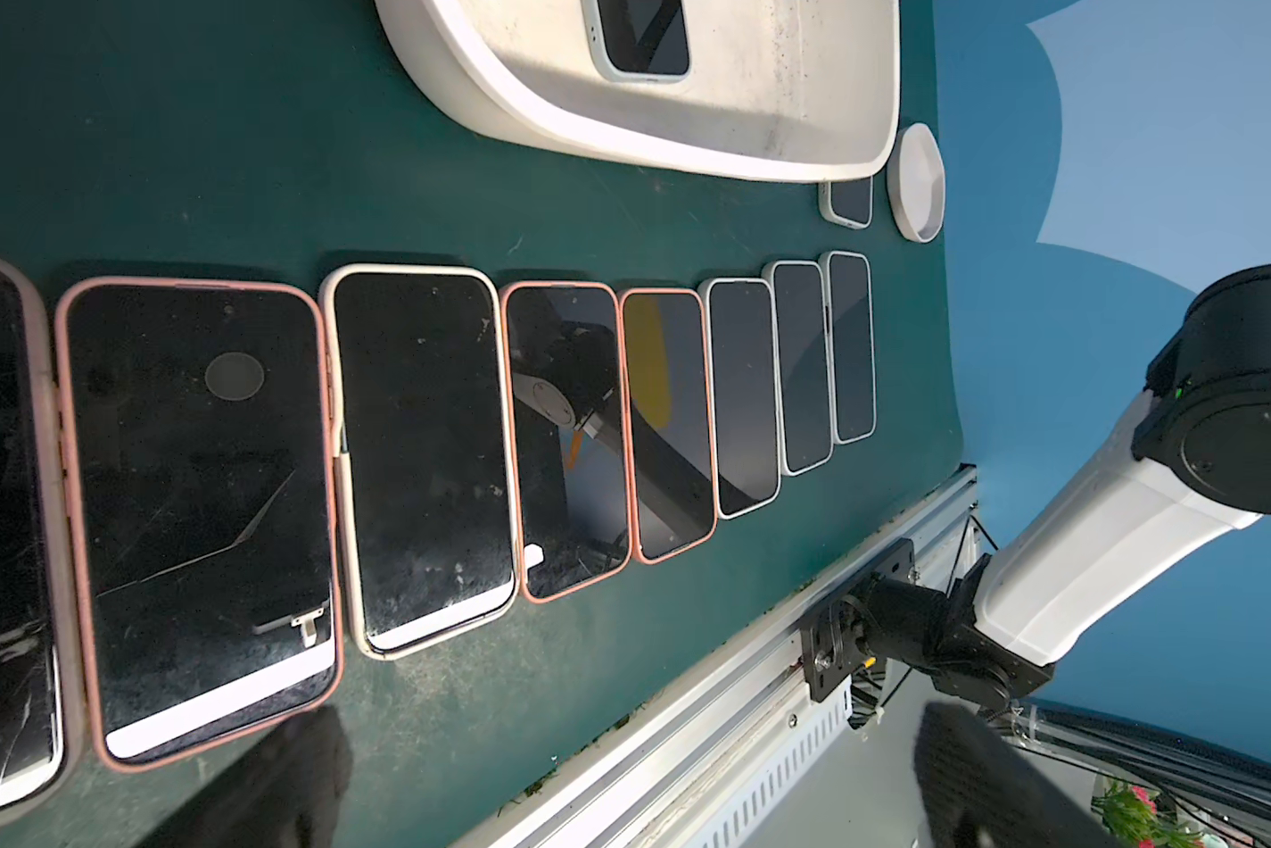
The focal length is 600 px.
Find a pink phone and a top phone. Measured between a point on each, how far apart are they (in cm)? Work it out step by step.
Pink phone: at (576, 541), depth ≈ 31.4 cm
Top phone: at (636, 20), depth ≈ 33.3 cm
Difference across the image ≈ 26.7 cm
Depth difference = 33.3 - 31.4 = 1.9 cm
Total distance = √(difference across the image² + depth difference²) = √(26.7² + 1.9²) = 26.8 cm
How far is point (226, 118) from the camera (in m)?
0.21
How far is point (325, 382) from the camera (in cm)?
22.9
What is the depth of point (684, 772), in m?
0.38
